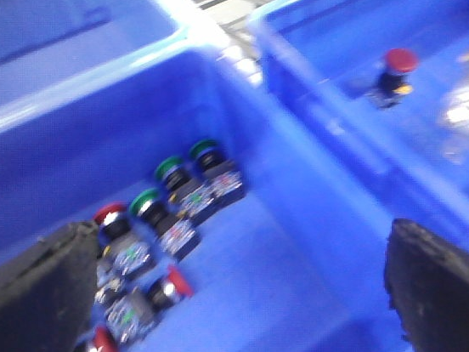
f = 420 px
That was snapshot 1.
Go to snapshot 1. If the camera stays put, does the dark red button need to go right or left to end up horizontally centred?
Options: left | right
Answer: left
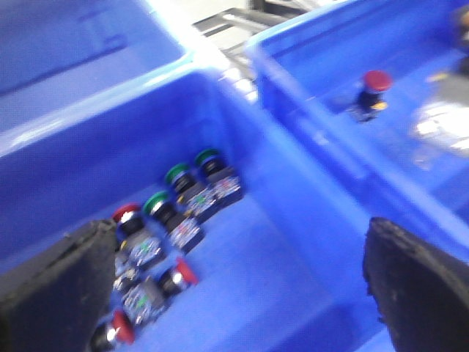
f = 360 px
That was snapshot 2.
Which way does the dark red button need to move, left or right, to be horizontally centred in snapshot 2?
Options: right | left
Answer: left
